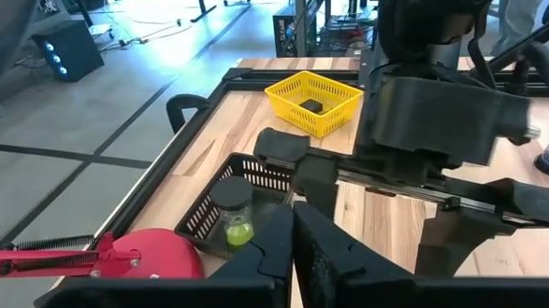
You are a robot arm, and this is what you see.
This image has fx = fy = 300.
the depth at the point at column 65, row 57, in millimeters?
3074mm
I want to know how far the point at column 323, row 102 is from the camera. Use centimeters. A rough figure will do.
63cm
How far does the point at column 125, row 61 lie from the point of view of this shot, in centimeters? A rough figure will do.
350cm
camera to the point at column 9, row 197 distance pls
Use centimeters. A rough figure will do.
185cm
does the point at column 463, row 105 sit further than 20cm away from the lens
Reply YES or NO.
NO
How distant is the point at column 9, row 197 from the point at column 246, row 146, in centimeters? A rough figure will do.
210cm
